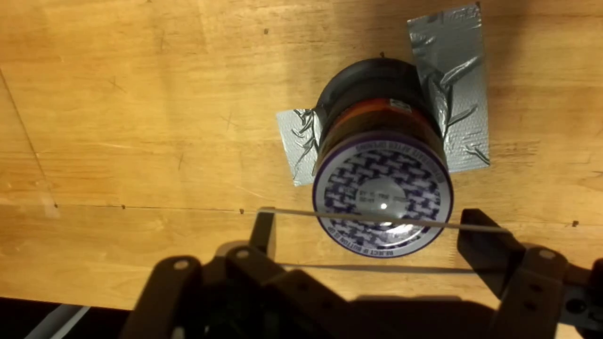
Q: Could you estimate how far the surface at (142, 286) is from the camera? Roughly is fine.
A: 41 centimetres
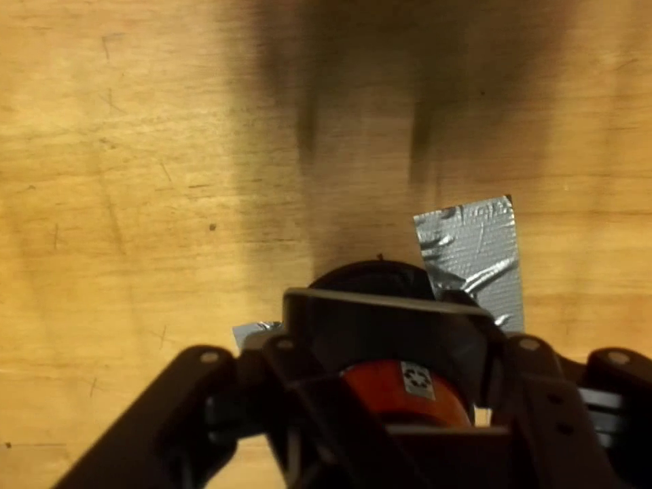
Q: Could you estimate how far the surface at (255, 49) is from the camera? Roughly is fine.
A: 23 centimetres
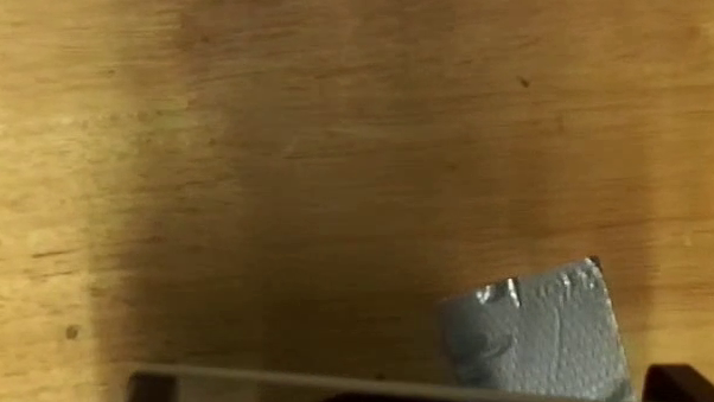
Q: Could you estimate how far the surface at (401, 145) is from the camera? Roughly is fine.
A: 26 centimetres
